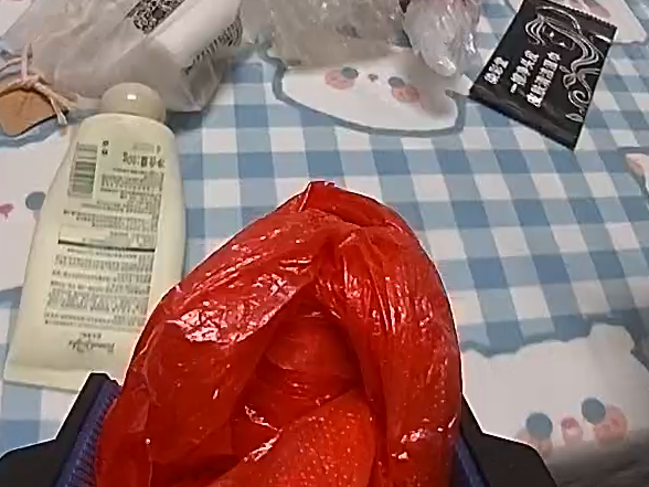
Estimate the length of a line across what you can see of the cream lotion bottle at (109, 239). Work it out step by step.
True size: about 5.7 cm
Opposite edges: (37, 224), (183, 256)
Apparent size = sqrt((183 - 37)^2 + (256 - 224)^2) = 149 px
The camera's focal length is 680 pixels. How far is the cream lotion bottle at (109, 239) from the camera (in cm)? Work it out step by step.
Depth = focal length * true size / apparent size = 680 * 5.7 / 149 = 26.0 cm
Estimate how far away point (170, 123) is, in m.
0.30
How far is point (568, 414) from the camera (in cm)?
23.0
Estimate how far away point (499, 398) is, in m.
0.23
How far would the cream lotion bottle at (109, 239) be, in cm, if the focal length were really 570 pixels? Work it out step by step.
Depth = focal length * true size / apparent size = 570 * 5.7 / 149 = 21.8 cm
